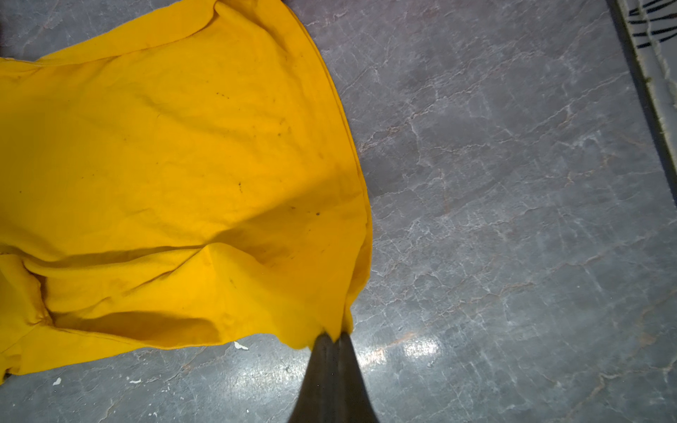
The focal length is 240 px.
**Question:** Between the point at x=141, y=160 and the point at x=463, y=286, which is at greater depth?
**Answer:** The point at x=141, y=160

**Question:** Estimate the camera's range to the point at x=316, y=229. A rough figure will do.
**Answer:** 9 inches

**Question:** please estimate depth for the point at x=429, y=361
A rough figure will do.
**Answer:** 9 inches

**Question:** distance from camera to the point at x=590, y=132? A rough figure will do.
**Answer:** 8 inches

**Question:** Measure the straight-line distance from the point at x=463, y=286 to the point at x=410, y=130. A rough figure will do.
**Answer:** 6 inches

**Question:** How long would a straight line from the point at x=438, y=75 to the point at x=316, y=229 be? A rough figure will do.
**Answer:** 7 inches

